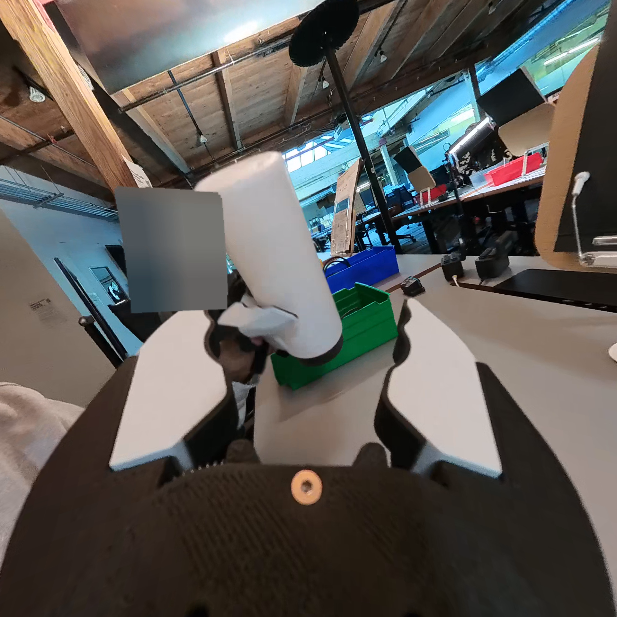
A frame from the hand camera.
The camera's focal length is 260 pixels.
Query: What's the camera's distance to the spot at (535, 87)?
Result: 1.35 meters.
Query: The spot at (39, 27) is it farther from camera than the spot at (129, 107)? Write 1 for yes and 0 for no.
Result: 0
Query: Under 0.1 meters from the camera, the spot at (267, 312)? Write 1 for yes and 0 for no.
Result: 0
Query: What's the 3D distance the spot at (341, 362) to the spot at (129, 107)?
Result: 3.89 meters.
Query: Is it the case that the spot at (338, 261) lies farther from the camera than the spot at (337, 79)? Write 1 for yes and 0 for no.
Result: 0
